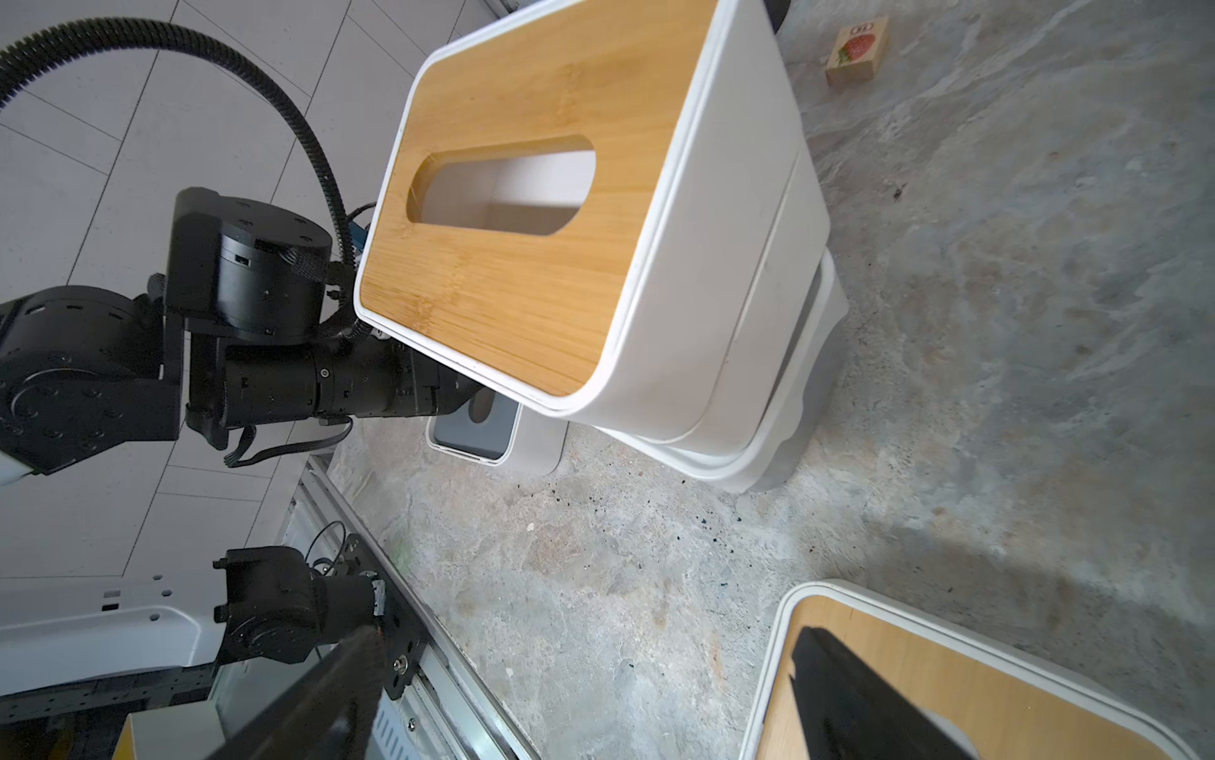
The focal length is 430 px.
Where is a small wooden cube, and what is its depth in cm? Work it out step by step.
Location: (862, 40)
Edge pixels: (835, 41), (881, 59)
Size in the image = sqrt((881 - 835)**2 + (59 - 41)**2) = 49 px
True size ~ 3.4 cm
Depth = focal length * true size / size in the image = 430 * 3.4 / 49 = 29.8 cm
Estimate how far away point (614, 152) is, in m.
0.12
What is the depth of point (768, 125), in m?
0.13
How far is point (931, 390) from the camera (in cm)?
23.5
